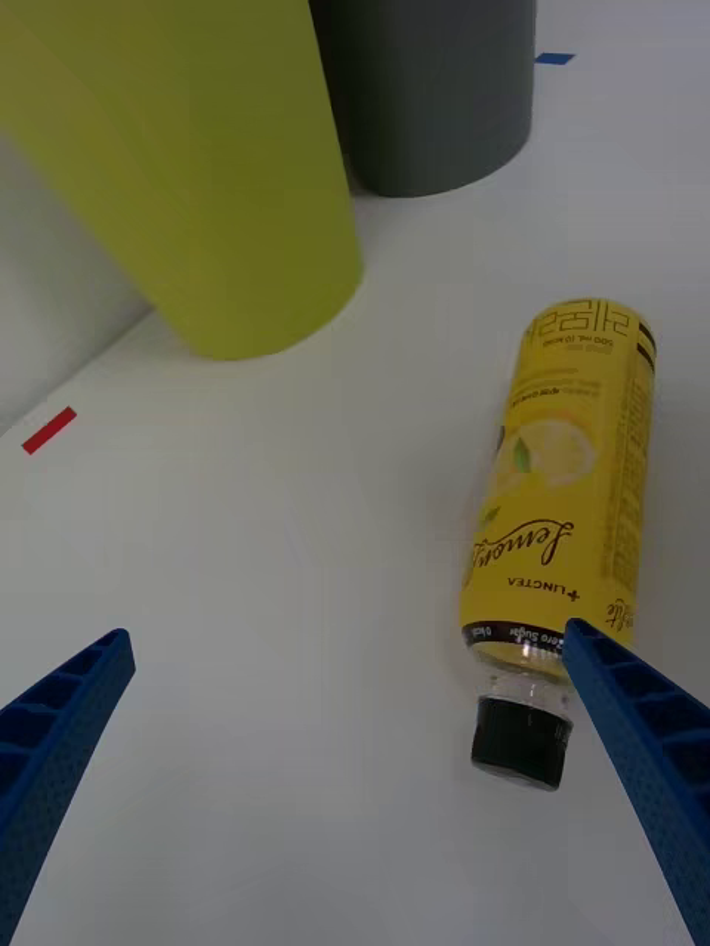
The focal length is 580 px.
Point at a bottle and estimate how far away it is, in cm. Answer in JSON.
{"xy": [562, 510], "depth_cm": 21.1}
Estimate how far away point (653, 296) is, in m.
0.339
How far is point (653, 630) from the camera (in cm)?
23.1
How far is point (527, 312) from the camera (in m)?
0.365
